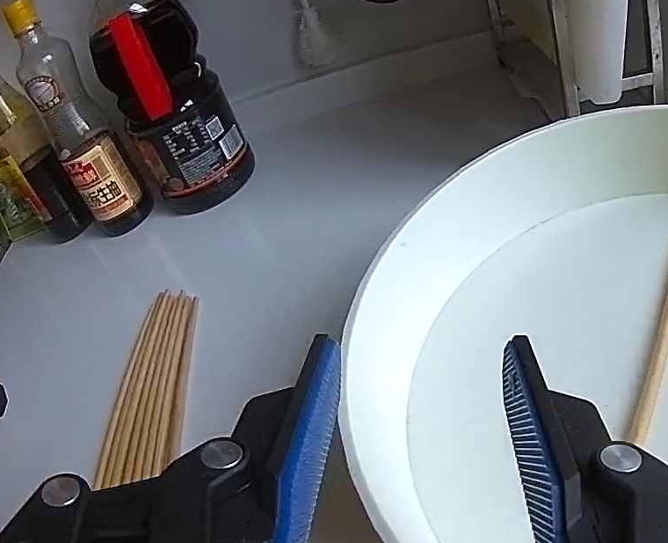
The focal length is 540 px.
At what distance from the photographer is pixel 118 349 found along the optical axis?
0.408 metres

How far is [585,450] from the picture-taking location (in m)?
0.079

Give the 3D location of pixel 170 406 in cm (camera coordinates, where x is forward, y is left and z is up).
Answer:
(34.0, 11.0, -8.9)

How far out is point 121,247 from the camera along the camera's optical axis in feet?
1.714

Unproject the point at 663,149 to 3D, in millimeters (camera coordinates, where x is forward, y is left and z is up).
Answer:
(267, -191, 70)

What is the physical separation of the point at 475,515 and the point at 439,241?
13.8 cm

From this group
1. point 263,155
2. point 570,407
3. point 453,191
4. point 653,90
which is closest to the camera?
point 570,407

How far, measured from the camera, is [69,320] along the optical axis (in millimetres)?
465

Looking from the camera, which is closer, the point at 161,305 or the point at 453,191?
the point at 453,191

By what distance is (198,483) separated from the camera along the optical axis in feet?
0.254

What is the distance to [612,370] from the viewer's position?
0.225 meters

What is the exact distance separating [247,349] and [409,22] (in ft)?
1.218

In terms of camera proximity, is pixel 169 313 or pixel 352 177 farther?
pixel 352 177

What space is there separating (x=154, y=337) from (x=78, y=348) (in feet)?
0.309

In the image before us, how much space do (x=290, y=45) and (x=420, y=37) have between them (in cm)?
13.9

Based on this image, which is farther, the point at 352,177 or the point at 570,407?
the point at 352,177

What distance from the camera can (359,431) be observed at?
194mm

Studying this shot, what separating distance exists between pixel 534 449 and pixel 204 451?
0.182 ft

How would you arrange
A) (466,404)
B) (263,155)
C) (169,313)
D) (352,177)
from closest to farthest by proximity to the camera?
(466,404) < (169,313) < (352,177) < (263,155)

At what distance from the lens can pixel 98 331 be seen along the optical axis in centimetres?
43.6

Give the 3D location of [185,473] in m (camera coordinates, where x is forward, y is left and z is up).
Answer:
(0.079, 0.024, -0.032)

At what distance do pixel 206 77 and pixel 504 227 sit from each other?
0.314 meters

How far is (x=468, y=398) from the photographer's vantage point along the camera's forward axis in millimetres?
246
